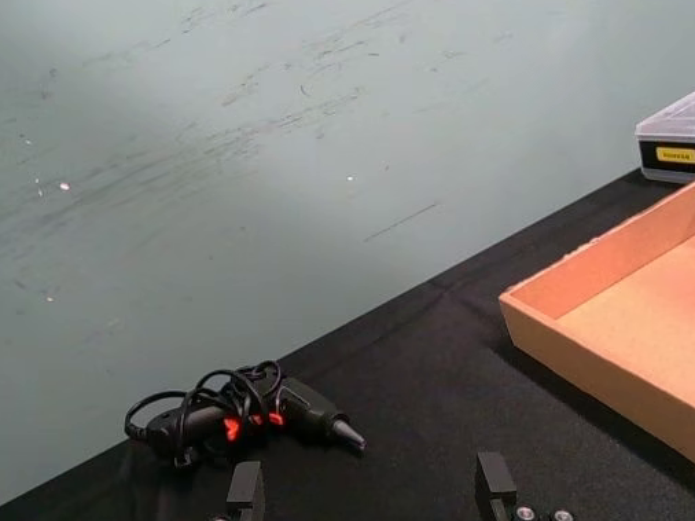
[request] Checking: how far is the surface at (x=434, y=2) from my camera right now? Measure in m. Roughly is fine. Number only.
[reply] 0.68
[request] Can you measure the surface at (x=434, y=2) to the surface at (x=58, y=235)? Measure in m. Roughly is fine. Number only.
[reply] 0.54
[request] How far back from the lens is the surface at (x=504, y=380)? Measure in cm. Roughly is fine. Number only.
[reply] 33
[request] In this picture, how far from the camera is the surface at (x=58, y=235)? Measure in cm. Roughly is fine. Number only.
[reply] 62
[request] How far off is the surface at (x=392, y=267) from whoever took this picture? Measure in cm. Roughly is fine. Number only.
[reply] 76
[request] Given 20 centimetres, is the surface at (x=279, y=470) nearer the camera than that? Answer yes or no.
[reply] no
